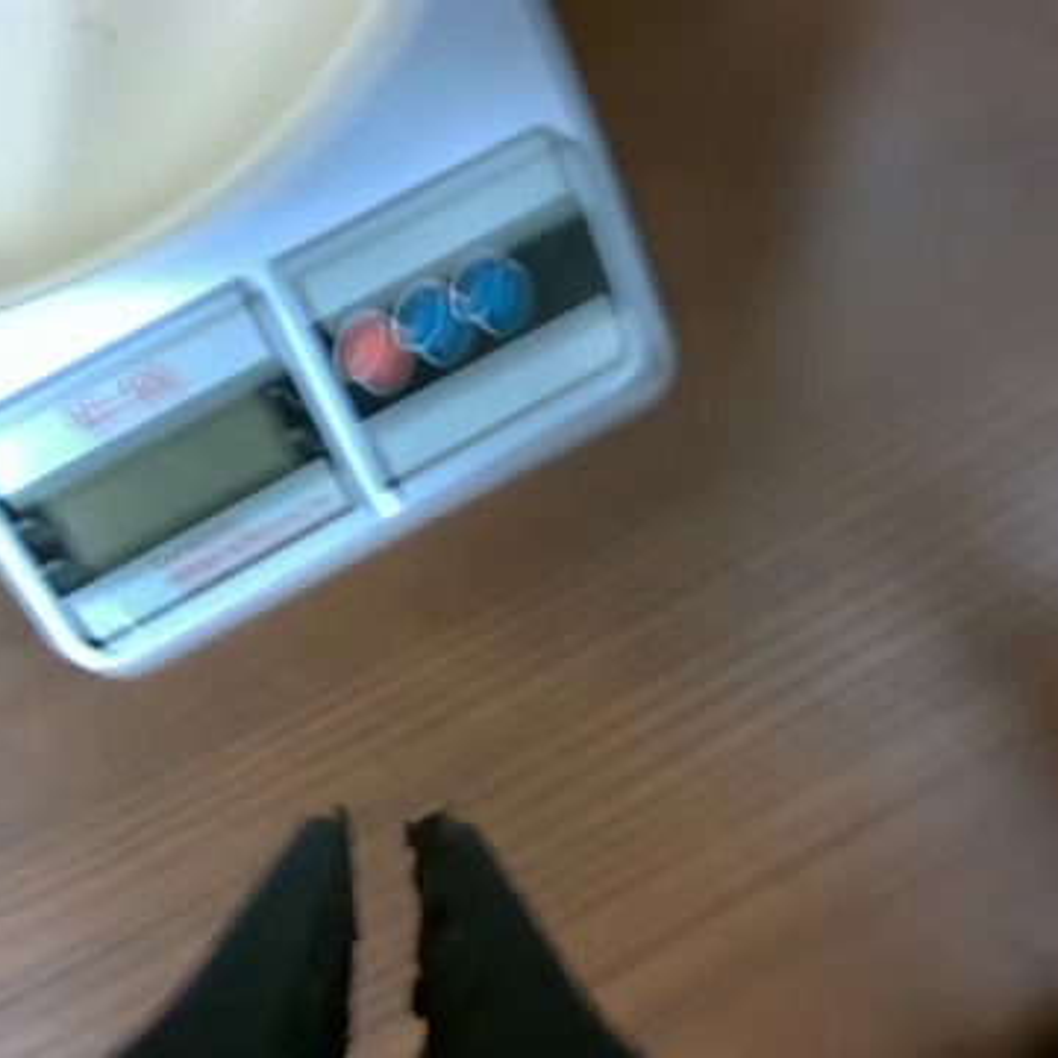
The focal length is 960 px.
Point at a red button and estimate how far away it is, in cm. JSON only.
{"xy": [371, 357], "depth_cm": 20.6}
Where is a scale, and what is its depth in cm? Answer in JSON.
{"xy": [195, 427], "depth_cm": 20.1}
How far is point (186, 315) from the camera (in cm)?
19.4
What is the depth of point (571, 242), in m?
0.210
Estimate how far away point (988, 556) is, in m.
0.270
